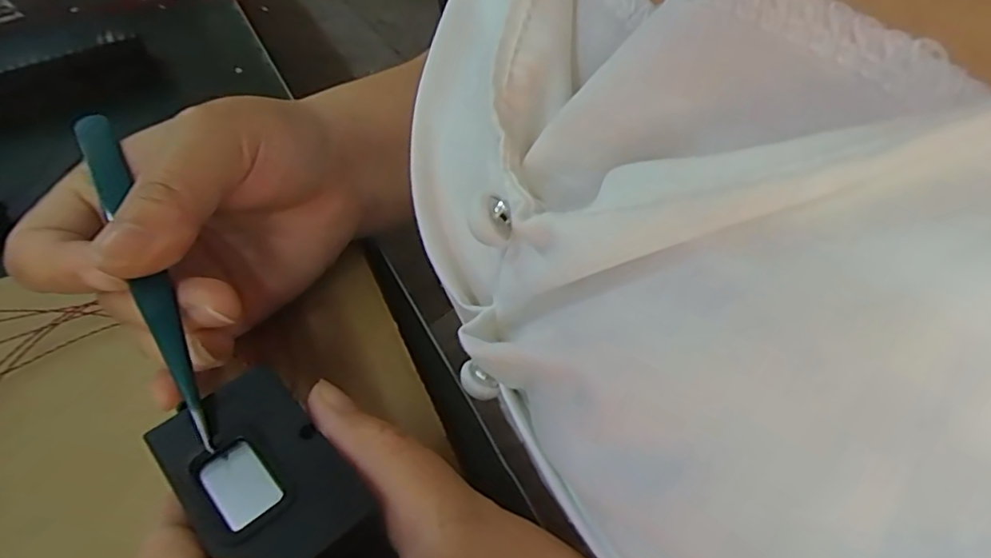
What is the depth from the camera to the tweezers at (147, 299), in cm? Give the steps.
Edges: (88, 116), (213, 453)
Actual size parallel to the image plane ≈ 9.8 cm
Size in pixels = √((213 - 88)² + (453 - 116)²) = 359 px
Focal length ≈ 590 px
Depth = focal length × actual size / size in pixels = 590 × 9.8 / 359 = 16.1 cm
